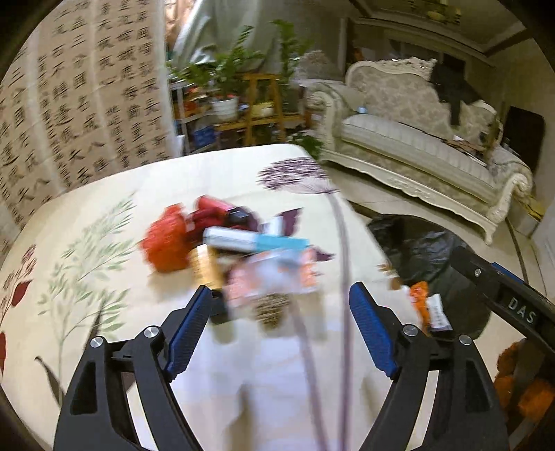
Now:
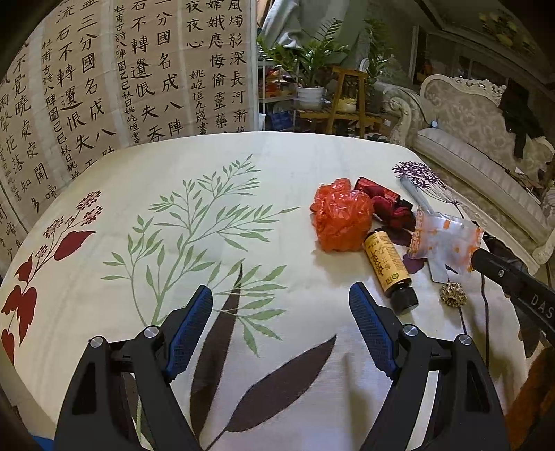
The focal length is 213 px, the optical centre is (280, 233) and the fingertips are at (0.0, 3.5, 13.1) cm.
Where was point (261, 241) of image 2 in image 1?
[119, 271]
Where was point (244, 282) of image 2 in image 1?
[104, 305]
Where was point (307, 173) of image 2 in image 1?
[168, 201]
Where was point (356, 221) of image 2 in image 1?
[164, 245]
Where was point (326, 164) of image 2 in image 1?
[191, 185]
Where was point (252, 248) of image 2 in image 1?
[113, 277]
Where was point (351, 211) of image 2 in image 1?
[159, 238]
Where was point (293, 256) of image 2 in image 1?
[136, 280]
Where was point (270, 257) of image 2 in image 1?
[121, 283]
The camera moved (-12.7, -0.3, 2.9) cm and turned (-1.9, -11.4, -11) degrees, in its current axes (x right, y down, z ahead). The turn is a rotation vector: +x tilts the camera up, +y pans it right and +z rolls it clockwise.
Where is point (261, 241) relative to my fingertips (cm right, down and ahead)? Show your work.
In image 1: (119, 271)
Lens distortion: too large to triangulate
Estimated depth ≈ 18.8 cm
Right of the camera = (x − centre x) × depth ÷ focal length = (261 − 280) × 18.8 ÷ 213 = -1.7 cm
Down from the camera = (y − centre y) × depth ÷ focal length = (241 − 233) × 18.8 ÷ 213 = 0.7 cm
From the fingertips = (right, down, depth) − fingertips = (-1.7, 0.7, 18.8) − (0.0, 3.5, 13.1) = (-1.7, -2.8, 5.7) cm
Is that point where the fingertips would close? no
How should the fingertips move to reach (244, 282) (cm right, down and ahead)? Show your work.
In image 1: (104, 305)
Lens distortion: too large to triangulate
Estimated depth ≈ 15.8 cm
Right of the camera ≈ -2.8 cm
Down from the camera ≈ 3.8 cm
From the fingertips = (right, down, depth) − fingertips = (-2.8, 3.8, 15.8) − (0.0, 3.5, 13.1) = (-2.8, 0.3, 2.7) cm
Is that point where the fingertips would close? no
